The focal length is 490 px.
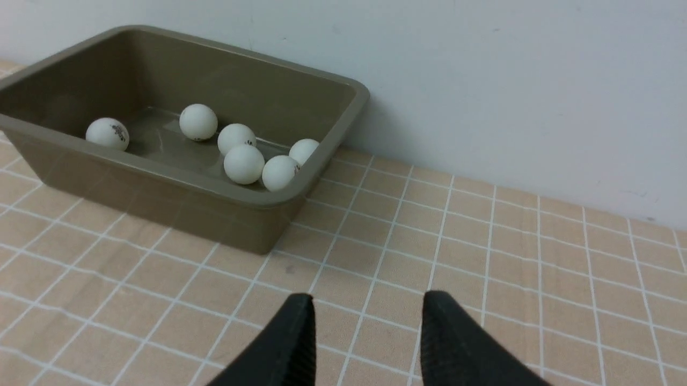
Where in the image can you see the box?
(161, 199)

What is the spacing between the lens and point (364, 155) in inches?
22.86

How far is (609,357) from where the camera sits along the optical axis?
0.399 m

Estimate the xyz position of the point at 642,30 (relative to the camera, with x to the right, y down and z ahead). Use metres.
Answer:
(0.254, -0.151, 0.430)

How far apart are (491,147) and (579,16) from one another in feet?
0.514

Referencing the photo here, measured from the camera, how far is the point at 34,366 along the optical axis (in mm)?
334

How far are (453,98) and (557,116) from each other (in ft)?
0.350

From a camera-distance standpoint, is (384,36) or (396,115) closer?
(384,36)

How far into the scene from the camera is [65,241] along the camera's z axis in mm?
423

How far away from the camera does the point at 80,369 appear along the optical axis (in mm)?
337

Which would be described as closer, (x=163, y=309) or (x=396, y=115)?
(x=163, y=309)

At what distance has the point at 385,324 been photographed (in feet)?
1.300

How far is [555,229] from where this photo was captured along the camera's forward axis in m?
0.517

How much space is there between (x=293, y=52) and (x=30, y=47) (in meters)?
0.368

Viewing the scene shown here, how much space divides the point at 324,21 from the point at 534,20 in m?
0.205

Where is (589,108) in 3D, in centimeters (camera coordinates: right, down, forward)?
(23.4, -9.3, 48.7)

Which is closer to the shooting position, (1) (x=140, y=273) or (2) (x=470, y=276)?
(1) (x=140, y=273)

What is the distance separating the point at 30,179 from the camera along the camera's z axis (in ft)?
1.564
